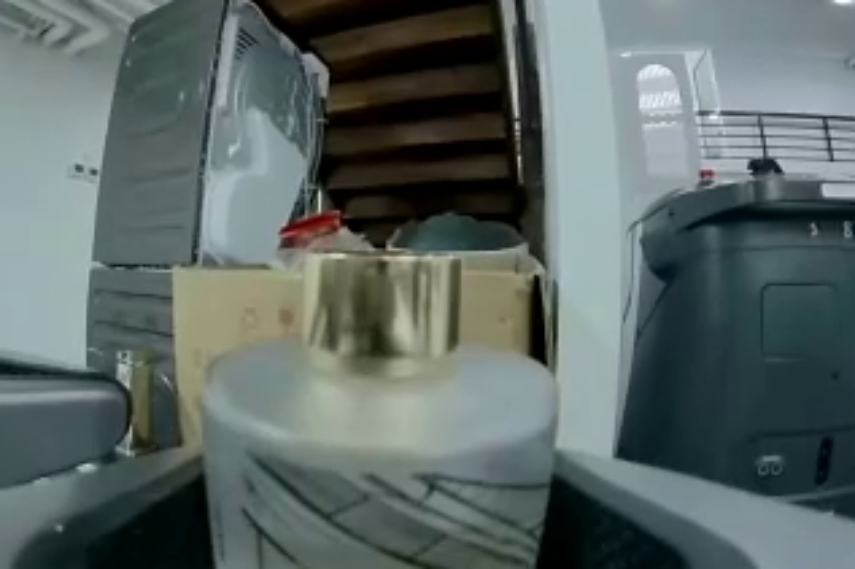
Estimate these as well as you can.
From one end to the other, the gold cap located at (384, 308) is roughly 27 mm.
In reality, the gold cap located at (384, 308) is 18 mm wide.
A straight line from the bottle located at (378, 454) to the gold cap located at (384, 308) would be 24 mm long.
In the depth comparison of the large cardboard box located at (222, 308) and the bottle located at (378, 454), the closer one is the bottle.
